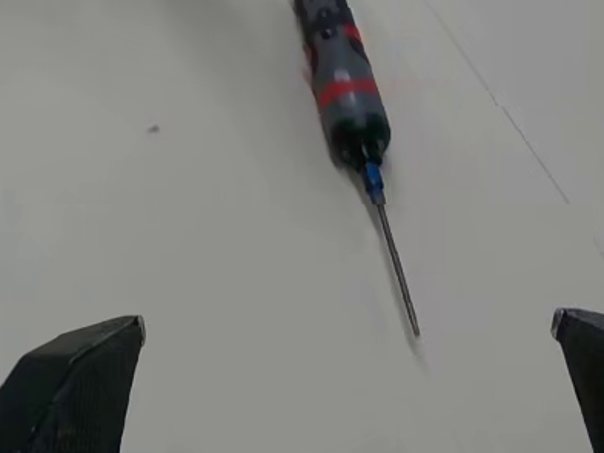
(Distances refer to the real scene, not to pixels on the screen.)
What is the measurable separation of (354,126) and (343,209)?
0.043m

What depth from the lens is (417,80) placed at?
0.394 m

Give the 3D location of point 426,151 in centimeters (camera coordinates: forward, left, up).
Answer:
(35.8, -7.2, 4.3)

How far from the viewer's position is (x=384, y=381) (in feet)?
0.864

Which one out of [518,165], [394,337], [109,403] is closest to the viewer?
[109,403]

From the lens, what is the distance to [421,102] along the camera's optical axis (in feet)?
1.258

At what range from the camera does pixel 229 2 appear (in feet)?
1.277

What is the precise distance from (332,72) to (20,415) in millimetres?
294

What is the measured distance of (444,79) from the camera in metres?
0.403

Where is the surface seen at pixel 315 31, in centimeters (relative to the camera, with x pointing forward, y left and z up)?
(35.6, -0.8, 11.1)

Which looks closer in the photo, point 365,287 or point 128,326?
point 128,326

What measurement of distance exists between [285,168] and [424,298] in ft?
0.326

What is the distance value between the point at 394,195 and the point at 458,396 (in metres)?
0.114

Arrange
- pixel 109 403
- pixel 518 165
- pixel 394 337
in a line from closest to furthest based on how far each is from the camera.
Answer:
pixel 109 403, pixel 394 337, pixel 518 165

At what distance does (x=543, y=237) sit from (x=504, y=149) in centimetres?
6.5

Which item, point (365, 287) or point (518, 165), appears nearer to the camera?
point (365, 287)

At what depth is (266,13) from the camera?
393 mm

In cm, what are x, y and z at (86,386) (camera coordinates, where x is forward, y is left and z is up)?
(7.5, 2.7, -2.0)

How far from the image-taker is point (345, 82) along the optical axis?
331 mm

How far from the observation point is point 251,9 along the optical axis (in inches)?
15.36

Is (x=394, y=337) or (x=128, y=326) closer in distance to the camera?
(x=128, y=326)

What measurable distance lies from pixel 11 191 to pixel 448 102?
0.259 meters

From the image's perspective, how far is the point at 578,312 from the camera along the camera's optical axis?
3.91 inches
